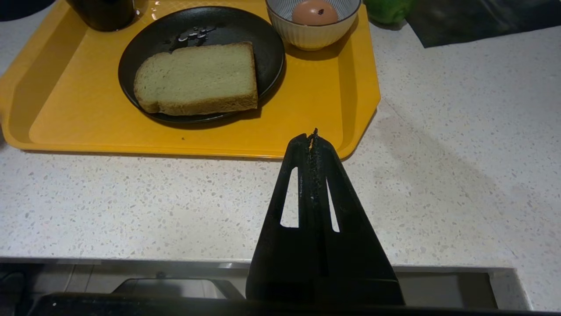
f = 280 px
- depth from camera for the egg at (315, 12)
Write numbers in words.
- Thirty-five centimetres.
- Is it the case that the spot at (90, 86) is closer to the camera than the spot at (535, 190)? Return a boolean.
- False
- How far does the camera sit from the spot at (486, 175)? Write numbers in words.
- Twenty-nine centimetres.
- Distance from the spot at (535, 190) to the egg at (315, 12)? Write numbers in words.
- Thirty-one centimetres.
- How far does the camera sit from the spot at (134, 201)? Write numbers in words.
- Twenty-eight centimetres.
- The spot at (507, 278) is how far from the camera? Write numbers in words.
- Twenty-five centimetres.
